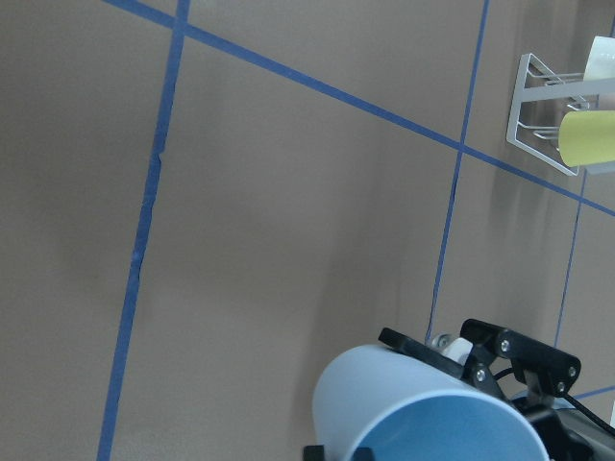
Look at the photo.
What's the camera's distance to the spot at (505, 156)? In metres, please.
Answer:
0.664
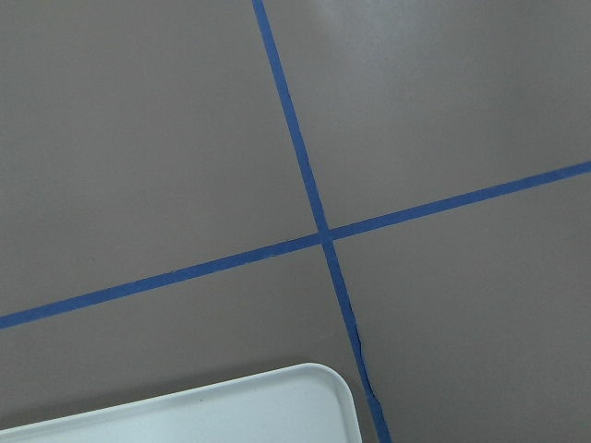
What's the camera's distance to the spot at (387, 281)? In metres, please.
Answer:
0.372
